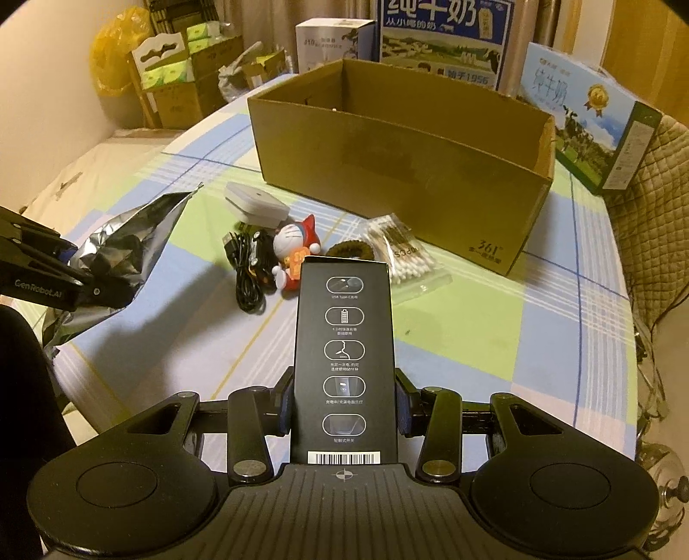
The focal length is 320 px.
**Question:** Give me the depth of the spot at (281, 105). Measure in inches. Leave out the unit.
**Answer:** 11.5

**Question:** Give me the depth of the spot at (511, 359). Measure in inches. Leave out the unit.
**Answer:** 10.2

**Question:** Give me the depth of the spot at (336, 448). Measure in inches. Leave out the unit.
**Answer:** 4.0

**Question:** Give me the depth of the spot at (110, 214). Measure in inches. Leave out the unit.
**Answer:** 15.5

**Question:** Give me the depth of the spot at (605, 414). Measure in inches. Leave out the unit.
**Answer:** 8.5

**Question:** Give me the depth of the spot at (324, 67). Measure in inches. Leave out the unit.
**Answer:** 15.2

